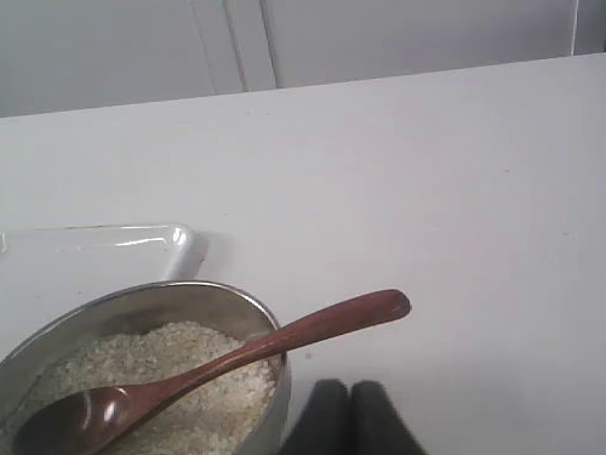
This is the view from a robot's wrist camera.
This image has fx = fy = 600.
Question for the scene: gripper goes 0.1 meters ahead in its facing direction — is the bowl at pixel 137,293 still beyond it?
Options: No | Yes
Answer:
Yes
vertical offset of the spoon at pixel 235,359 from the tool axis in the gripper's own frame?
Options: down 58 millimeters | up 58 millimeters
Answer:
down 58 millimeters
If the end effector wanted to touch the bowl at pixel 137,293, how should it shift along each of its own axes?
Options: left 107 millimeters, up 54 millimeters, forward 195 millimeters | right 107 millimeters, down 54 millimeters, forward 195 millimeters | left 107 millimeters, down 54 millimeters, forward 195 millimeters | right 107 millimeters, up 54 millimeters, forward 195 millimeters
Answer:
left 107 millimeters, down 54 millimeters, forward 195 millimeters
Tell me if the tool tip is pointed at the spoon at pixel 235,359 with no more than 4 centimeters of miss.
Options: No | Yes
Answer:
No
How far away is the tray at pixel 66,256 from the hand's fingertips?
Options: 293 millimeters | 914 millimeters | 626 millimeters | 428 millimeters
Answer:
428 millimeters
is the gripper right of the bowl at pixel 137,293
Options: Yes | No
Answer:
Yes
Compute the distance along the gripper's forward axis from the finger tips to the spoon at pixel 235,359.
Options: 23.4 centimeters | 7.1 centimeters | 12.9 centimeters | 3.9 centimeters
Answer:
12.9 centimeters
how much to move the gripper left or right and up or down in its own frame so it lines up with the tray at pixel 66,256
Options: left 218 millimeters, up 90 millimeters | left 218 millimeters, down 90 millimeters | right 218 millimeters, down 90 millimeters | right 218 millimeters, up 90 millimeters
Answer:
left 218 millimeters, down 90 millimeters
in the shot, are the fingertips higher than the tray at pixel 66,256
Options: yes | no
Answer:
no
